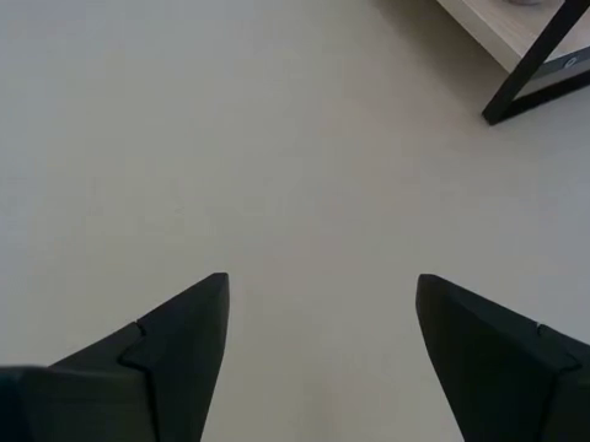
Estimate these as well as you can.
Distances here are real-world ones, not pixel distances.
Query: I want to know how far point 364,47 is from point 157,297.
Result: 225 millimetres.
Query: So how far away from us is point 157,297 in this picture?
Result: 189 millimetres.
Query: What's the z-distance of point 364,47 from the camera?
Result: 292 millimetres.
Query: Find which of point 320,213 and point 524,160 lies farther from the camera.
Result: Point 524,160.
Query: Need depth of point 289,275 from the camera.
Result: 201 millimetres.
